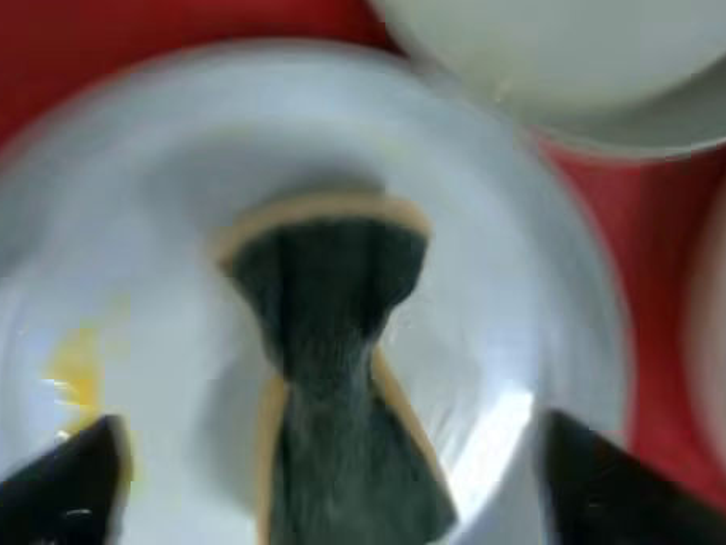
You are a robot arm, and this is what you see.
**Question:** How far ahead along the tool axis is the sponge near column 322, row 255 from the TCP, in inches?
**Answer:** 1.3 in

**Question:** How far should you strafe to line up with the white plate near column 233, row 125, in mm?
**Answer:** left: 27 mm

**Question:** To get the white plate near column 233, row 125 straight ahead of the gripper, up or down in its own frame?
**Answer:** up

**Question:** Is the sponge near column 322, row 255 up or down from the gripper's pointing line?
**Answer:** up

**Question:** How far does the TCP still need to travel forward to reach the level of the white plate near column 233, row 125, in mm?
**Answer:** 71 mm

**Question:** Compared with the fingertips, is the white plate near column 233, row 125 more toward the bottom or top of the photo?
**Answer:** top

